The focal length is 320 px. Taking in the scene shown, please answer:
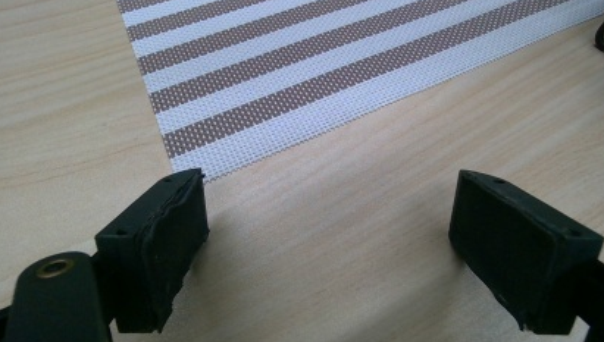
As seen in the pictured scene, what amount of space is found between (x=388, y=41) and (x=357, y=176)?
7.2 centimetres

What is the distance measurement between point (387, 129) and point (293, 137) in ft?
0.119

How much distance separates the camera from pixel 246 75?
0.135 meters

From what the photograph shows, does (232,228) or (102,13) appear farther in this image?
(102,13)

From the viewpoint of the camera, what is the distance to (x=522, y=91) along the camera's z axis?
0.133 metres

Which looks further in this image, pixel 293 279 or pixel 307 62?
pixel 307 62

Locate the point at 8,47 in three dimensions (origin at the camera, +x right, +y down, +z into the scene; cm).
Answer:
(-13.2, -5.5, 14.3)

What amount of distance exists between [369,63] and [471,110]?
0.046 m

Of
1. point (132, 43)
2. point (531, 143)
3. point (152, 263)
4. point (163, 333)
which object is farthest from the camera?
point (132, 43)

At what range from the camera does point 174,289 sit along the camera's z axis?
0.070m

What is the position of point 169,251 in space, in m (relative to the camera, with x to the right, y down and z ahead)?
(-0.028, 0.017, 0.068)

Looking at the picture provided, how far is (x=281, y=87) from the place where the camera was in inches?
5.21

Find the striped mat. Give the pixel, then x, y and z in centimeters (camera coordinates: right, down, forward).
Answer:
(344, 63), at (1.8, -4.7, 13.9)

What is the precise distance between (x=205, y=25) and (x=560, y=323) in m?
0.164

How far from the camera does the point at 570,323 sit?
0.061m

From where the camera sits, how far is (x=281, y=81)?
134mm

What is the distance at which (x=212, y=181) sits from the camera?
0.112 metres

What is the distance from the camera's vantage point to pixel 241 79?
0.134 meters
